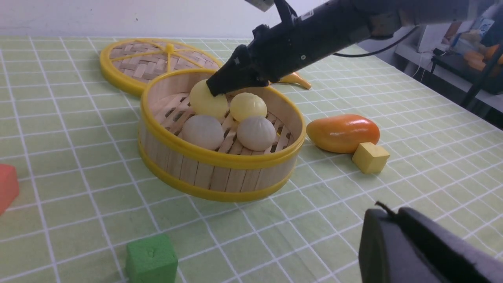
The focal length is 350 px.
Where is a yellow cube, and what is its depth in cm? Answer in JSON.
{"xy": [371, 155], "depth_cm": 53.3}
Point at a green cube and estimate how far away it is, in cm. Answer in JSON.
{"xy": [151, 260], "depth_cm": 29.8}
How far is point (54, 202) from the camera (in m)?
0.36
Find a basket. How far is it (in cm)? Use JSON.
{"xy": [136, 59], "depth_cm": 59.1}
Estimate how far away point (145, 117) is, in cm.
41.4
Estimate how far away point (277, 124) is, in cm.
52.6
